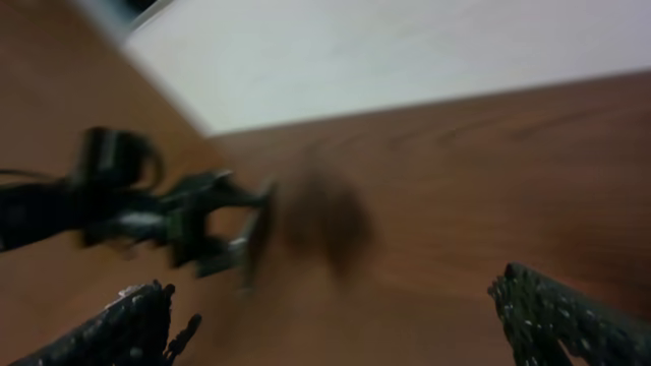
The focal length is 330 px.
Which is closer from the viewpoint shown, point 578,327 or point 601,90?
point 578,327

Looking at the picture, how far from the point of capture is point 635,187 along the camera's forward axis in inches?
13.26

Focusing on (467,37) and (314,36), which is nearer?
(467,37)

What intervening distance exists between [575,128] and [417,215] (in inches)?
8.86

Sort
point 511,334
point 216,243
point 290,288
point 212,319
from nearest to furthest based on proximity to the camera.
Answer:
point 511,334, point 216,243, point 290,288, point 212,319

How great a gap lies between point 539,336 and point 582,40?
50.0cm

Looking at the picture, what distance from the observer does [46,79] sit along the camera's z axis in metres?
0.76

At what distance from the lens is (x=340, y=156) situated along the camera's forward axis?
0.63 m

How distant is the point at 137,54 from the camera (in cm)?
88.0

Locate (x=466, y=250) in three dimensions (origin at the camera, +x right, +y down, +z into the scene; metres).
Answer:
(0.168, 0.081, 0.386)

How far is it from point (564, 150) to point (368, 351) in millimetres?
338

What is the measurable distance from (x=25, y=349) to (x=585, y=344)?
1.07 metres

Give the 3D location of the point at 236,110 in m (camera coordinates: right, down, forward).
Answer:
(-0.233, -0.192, 0.891)

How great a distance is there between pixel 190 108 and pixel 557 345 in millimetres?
1048

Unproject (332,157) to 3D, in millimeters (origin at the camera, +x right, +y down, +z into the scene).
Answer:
(18, -47, 644)

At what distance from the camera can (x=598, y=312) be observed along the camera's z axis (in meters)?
0.07

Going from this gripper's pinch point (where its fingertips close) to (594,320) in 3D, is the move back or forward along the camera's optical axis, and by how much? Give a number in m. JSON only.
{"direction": "back", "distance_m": 0.033}

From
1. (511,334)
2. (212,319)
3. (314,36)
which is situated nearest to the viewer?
(511,334)

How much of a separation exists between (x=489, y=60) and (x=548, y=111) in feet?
0.37

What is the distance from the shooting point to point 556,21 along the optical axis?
420 mm

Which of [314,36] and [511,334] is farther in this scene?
[314,36]

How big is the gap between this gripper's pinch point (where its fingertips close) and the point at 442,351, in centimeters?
29.9

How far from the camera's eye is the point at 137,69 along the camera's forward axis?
0.90 m

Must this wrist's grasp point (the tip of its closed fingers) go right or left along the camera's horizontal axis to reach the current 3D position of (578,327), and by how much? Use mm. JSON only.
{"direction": "right", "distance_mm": 51}

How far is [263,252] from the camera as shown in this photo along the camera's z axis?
0.56 meters

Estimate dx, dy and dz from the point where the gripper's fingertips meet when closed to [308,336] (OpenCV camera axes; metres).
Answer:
(-0.018, 0.162, 0.324)

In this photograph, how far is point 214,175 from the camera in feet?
1.24
